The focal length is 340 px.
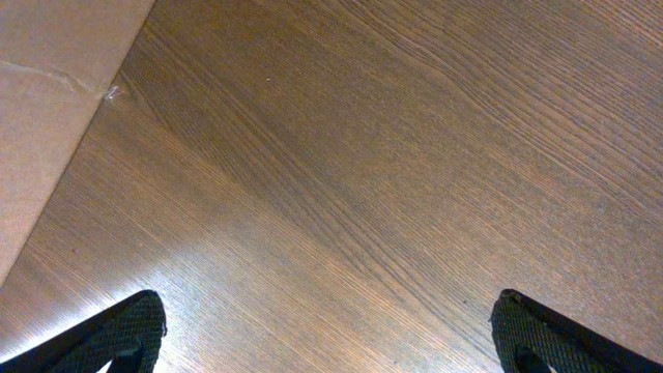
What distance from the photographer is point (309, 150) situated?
295 millimetres

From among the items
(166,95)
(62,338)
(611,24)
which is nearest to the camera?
(62,338)

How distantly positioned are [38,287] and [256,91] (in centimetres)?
31.9

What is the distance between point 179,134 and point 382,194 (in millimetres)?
196

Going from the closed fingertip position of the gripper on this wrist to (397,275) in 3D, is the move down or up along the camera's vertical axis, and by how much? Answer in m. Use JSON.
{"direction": "down", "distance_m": 0.042}

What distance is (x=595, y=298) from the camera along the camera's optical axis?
266mm

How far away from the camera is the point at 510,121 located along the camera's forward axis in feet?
0.87

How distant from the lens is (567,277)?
0.880 ft

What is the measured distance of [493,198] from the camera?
0.894 feet

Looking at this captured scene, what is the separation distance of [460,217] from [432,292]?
0.227 ft

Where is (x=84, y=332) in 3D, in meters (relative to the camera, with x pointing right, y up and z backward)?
(-0.051, -0.030, -0.068)

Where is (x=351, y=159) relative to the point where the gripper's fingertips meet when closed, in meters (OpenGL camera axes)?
(0.017, 0.058, -0.194)

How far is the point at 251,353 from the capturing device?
321mm

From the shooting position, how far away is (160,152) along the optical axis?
12.56 inches

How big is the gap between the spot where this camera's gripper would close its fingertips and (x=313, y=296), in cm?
22.1

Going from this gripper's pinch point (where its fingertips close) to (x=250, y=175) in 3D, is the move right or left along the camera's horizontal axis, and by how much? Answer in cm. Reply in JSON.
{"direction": "left", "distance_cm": 7.4}

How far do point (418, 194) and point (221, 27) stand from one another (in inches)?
8.95

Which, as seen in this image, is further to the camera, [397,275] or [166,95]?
[166,95]

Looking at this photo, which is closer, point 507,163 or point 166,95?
point 507,163

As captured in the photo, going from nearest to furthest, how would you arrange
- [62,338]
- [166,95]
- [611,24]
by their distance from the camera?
[62,338], [611,24], [166,95]

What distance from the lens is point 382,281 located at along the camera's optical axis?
29.3 cm

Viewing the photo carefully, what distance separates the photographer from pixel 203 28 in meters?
0.30

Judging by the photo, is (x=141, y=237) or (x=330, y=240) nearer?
(x=330, y=240)

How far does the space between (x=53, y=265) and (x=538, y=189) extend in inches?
18.67

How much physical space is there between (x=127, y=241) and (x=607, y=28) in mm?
454

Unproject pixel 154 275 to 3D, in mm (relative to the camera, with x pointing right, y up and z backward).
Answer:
(-177, -87, -331)

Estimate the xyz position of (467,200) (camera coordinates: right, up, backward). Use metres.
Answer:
(0.110, -0.011, -0.276)
